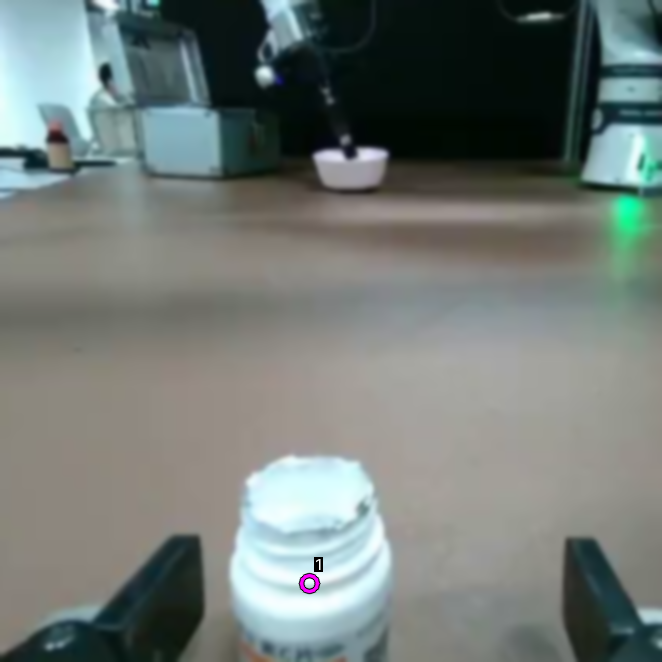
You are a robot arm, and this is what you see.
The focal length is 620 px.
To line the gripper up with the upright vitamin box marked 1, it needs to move 1.2 cm to the left.
